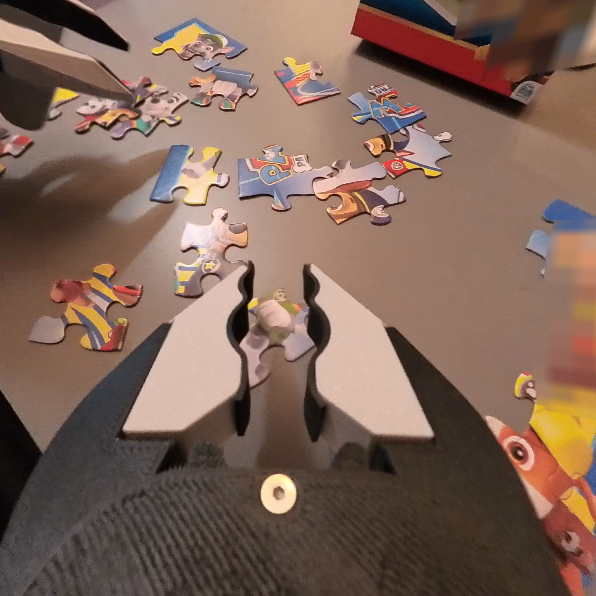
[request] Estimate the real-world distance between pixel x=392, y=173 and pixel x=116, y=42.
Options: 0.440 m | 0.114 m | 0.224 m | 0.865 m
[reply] 0.224 m
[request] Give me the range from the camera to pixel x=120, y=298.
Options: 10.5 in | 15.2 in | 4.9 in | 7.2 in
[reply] 7.2 in
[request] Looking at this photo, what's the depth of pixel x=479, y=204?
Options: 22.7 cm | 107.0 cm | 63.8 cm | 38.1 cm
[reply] 22.7 cm
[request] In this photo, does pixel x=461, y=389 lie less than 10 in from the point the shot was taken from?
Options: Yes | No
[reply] Yes
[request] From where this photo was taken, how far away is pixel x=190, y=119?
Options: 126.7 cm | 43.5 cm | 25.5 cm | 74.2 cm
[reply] 25.5 cm
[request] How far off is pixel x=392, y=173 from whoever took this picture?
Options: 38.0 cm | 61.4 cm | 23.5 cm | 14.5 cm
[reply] 23.5 cm
